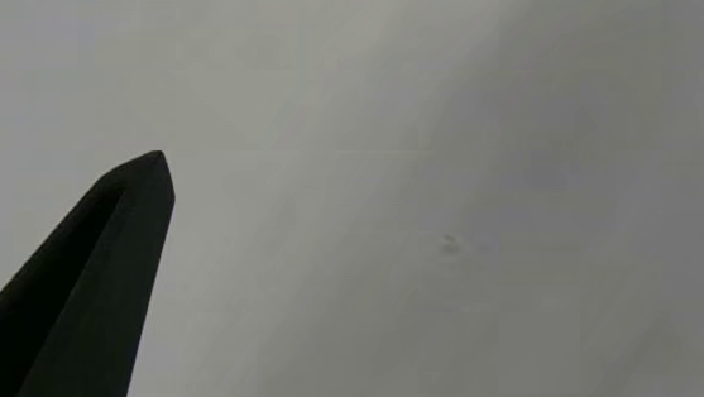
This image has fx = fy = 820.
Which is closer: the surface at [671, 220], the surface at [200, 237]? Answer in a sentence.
It looks like the surface at [671, 220] is nearer.
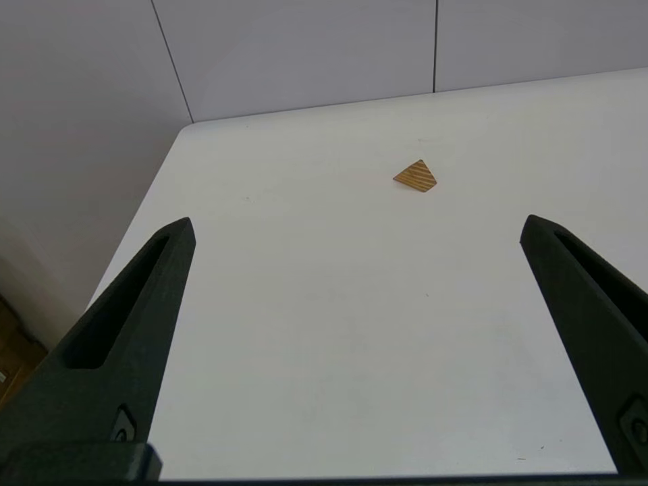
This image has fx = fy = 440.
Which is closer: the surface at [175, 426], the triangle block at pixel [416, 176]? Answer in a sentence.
It looks like the surface at [175, 426] is nearer.
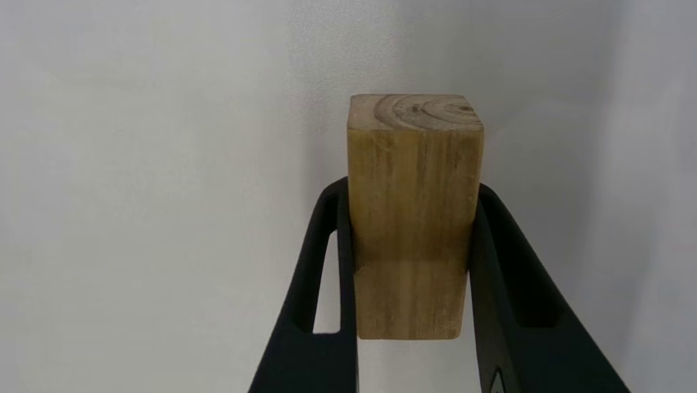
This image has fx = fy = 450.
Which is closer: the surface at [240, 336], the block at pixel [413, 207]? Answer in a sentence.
It looks like the block at pixel [413, 207] is nearer.
